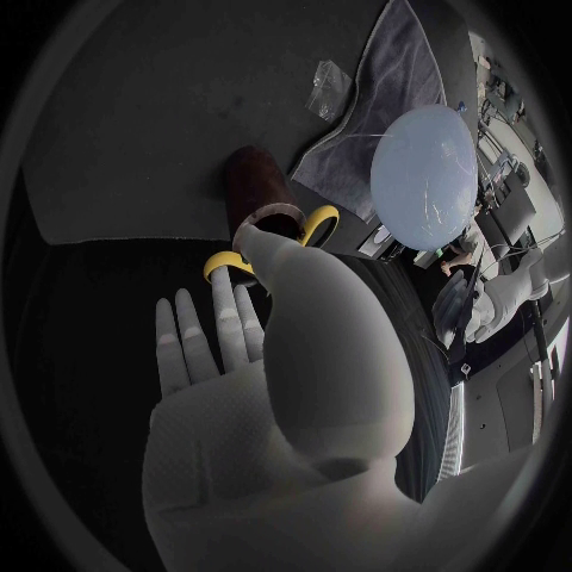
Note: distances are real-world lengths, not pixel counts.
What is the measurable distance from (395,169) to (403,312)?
184.6 cm

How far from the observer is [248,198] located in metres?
0.145

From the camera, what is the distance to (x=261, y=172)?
15.8 cm

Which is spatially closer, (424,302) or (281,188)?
(281,188)

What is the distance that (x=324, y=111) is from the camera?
0.170m

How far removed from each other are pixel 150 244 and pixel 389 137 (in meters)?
0.403

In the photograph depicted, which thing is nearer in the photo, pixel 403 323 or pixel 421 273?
pixel 403 323

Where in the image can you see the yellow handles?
(317,222)

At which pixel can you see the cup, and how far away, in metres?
(254, 184), 0.150 metres

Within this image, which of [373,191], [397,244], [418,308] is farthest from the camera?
[418,308]

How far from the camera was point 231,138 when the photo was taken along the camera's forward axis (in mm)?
167

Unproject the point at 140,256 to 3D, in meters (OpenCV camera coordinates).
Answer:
(-0.238, -0.037, 0.203)

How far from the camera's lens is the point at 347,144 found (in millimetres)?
216

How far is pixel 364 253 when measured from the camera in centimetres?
55.9

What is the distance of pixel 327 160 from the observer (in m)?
0.231

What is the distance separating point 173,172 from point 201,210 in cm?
6.9

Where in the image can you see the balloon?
(424, 178)

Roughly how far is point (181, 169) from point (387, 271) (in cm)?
223.4

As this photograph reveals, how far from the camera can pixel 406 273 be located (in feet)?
7.385

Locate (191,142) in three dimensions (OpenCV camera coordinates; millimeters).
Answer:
(-113, -140, 149)
